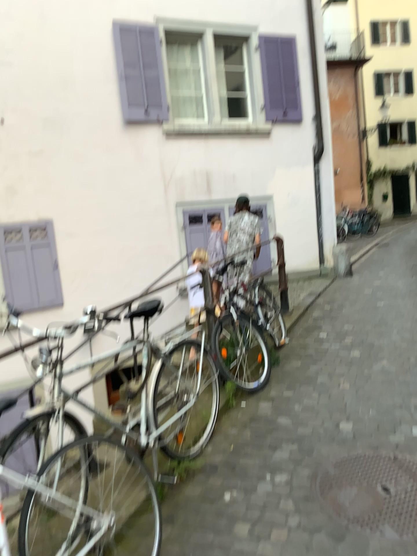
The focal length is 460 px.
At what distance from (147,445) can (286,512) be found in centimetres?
77

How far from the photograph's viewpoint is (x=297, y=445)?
2775 millimetres

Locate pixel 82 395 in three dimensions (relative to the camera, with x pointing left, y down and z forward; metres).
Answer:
(0.58, 0.55, 2.12)

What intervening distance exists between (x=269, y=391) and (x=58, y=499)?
2183 mm

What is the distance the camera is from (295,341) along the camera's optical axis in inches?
187

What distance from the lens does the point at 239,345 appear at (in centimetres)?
387

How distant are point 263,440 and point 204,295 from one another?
1.20 m

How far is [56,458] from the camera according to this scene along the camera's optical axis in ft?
5.76

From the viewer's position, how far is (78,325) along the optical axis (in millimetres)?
1941

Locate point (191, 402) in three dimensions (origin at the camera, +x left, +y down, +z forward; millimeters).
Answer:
(112, 771, 2832)

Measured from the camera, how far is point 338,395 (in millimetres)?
3393

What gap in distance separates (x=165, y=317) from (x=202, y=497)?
978 mm

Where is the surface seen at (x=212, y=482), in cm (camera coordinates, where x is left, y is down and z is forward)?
(-2, 111, 249)

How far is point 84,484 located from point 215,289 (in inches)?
77.1

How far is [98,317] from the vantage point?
1.98 metres

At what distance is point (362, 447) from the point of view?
2695 mm

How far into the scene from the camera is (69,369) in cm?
203

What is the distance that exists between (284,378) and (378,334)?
1306 mm
